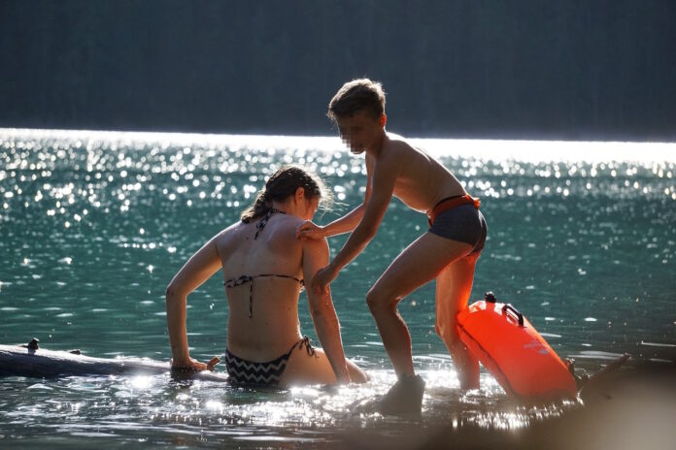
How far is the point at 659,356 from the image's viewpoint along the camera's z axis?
1945 centimetres

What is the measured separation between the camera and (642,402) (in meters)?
15.0

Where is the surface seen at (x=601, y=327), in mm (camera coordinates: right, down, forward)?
(2740, 1065, 23516)

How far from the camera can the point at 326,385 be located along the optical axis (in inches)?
585

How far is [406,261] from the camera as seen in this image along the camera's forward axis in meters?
14.0

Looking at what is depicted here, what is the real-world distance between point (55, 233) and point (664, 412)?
34.8 m

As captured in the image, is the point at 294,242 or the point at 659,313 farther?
the point at 659,313

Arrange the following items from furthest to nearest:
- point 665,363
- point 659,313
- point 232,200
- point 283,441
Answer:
point 232,200
point 659,313
point 665,363
point 283,441

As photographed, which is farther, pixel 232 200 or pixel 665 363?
pixel 232 200

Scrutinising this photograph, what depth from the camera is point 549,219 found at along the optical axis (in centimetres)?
6381

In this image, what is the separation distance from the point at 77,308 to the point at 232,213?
38.1 metres

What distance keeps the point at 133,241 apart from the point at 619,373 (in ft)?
93.1

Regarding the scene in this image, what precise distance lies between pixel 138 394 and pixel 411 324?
10023 mm

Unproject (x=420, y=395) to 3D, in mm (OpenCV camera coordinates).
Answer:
(504, 1047, 13898)

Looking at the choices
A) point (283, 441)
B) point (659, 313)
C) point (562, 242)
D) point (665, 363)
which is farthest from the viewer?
point (562, 242)

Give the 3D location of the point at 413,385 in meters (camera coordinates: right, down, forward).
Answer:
(0.46, 0.99, 13.89)

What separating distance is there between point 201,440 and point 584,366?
21.4ft

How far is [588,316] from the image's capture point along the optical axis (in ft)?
83.3

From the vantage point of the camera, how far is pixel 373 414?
13617 mm

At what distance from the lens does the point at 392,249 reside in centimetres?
4394

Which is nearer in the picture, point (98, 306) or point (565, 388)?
point (565, 388)

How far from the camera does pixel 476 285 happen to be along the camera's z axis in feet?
106

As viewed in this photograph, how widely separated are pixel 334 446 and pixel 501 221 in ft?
163
